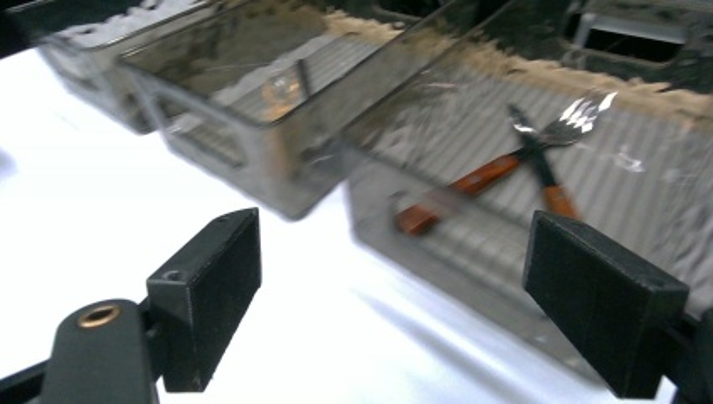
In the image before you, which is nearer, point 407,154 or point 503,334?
point 503,334

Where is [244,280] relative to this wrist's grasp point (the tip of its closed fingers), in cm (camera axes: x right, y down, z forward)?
(-3.5, 1.2, -2.7)

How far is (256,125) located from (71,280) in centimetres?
15.2

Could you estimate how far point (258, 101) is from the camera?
0.34m

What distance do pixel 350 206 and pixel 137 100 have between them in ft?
0.71

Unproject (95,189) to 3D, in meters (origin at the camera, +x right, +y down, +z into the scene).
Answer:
(-0.197, -0.010, 0.274)

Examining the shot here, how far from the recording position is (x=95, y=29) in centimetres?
37.9

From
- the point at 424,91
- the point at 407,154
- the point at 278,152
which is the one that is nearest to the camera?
the point at 278,152

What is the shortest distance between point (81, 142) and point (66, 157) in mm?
20

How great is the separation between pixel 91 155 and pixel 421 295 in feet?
0.95

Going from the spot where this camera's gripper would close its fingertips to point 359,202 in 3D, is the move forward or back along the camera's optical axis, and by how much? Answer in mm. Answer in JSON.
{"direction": "forward", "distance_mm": 81}

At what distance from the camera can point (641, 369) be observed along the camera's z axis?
0.216 ft

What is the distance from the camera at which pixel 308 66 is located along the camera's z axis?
38.0cm

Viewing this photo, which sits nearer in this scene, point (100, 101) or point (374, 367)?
point (374, 367)

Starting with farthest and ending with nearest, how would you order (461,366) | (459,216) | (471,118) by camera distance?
1. (471,118)
2. (461,366)
3. (459,216)

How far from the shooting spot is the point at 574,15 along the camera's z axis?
0.30m

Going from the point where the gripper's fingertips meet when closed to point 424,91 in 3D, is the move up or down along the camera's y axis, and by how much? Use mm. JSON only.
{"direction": "up", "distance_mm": 73}

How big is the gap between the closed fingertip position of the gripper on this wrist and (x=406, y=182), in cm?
4.9

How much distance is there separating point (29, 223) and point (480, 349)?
0.30 metres

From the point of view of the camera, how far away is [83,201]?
265 millimetres

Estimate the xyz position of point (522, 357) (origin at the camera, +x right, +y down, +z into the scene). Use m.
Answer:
(0.080, 0.075, 0.174)

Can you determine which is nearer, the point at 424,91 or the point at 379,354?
the point at 379,354

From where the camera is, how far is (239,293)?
0.08 m

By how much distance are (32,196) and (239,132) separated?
0.648ft

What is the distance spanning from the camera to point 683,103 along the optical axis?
284 millimetres

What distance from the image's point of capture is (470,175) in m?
0.25

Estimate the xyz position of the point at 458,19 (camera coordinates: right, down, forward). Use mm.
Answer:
(85, -153, 305)
